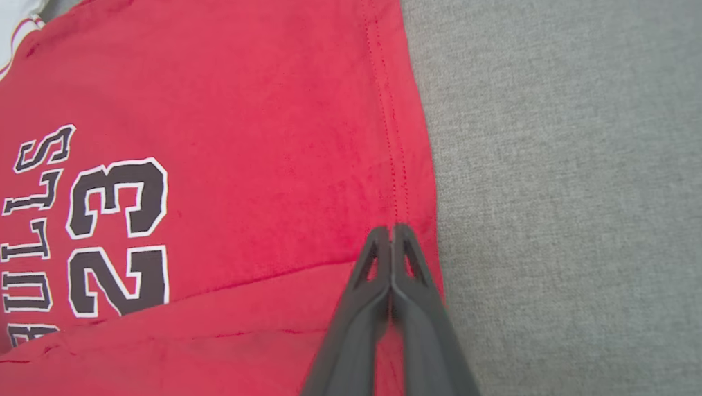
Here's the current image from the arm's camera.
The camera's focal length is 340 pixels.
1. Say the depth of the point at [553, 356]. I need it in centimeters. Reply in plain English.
Seen from the camera, the point at [553, 356] lies at a depth of 11.0 cm.
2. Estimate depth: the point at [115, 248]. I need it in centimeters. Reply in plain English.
From the lens, the point at [115, 248] is about 18.7 cm away.
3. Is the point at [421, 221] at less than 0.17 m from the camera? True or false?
True.
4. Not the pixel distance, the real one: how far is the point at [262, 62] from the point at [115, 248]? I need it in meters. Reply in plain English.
The Euclidean distance from the point at [262, 62] to the point at [115, 248] measures 0.122 m.
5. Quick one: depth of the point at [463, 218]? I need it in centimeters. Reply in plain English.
In this image, the depth of the point at [463, 218] is roughly 12.8 cm.
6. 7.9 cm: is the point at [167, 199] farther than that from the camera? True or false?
True.
